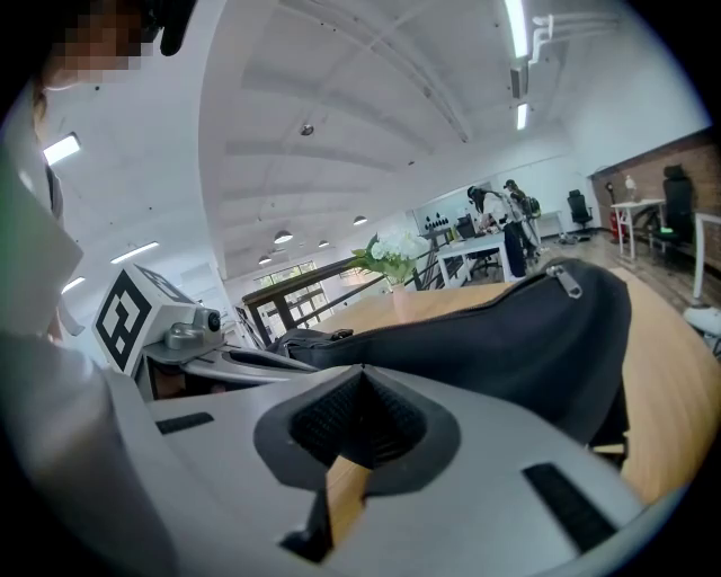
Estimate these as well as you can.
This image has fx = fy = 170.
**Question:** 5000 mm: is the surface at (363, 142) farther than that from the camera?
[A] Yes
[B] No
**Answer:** [B] No

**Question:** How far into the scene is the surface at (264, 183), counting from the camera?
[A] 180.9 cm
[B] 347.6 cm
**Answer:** [B] 347.6 cm

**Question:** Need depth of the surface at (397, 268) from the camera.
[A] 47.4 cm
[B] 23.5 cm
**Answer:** [A] 47.4 cm

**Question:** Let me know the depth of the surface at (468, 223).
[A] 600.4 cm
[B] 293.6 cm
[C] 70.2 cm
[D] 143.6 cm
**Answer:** [B] 293.6 cm

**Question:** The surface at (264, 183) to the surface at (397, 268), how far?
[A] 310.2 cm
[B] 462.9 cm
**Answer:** [B] 462.9 cm

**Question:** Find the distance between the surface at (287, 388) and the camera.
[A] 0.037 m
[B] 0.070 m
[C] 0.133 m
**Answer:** [B] 0.070 m

